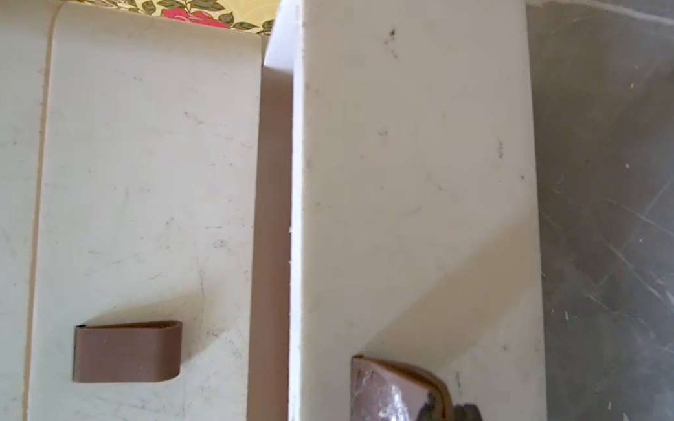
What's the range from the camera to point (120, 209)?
20.5 centimetres
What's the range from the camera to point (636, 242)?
17.0 centimetres
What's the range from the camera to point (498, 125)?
11.1 centimetres
